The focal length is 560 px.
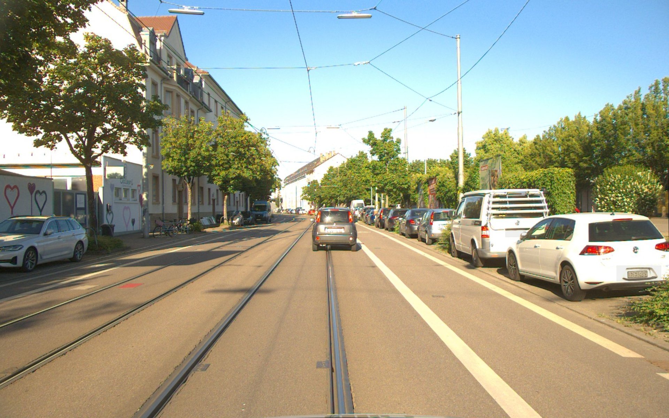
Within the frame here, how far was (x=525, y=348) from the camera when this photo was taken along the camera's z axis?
255 inches

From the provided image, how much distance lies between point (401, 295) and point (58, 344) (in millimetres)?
5666

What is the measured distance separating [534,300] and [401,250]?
35.7 feet

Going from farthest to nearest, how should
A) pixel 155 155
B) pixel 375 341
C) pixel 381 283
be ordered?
pixel 155 155 → pixel 381 283 → pixel 375 341

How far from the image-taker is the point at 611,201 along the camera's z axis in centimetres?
1558

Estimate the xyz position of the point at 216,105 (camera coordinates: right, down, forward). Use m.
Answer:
(-13.89, -10.80, 63.28)

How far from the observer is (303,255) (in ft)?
60.9

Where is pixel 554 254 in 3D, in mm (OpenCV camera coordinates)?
(4005, 869, 10509)

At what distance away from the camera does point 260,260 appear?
16821mm

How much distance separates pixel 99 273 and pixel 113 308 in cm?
604

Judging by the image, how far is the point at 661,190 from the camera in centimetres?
1553

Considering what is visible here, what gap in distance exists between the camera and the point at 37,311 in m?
8.81

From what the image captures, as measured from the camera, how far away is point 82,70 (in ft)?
68.4

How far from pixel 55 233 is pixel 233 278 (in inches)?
315

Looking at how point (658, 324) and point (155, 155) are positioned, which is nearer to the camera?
point (658, 324)

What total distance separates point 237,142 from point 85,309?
148ft

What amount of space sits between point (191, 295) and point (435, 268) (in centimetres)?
695

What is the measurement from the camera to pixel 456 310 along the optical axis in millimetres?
8688

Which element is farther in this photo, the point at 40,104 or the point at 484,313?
the point at 40,104

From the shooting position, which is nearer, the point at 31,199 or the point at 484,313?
the point at 484,313

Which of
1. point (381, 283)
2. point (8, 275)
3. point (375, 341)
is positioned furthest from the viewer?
point (8, 275)

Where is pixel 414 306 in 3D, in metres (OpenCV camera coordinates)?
(1.19, 1.54, 9.04)

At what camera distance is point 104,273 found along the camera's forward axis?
14.5 meters
